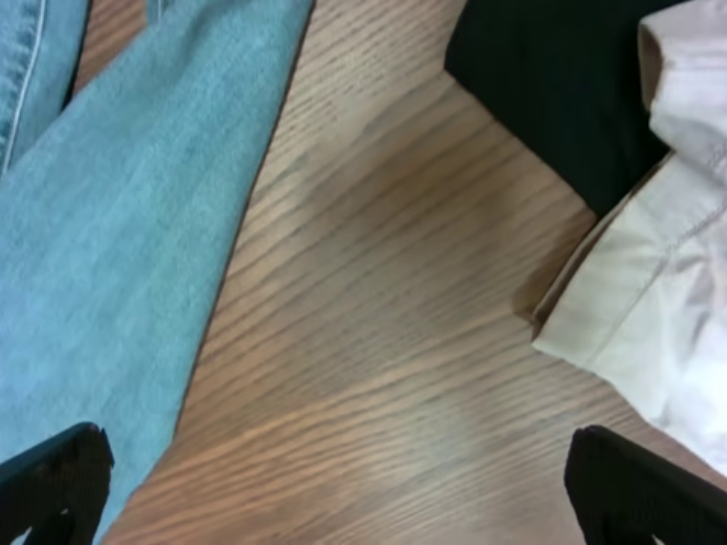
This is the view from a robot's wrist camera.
If this photo were printed on thin paper and viewed from the front, which side would the black garment at (542, 53) be on, right or left?
Right
If the robot turns its camera a little to the left, does the beige garment at (686, 305) move toward the middle of the view?
No
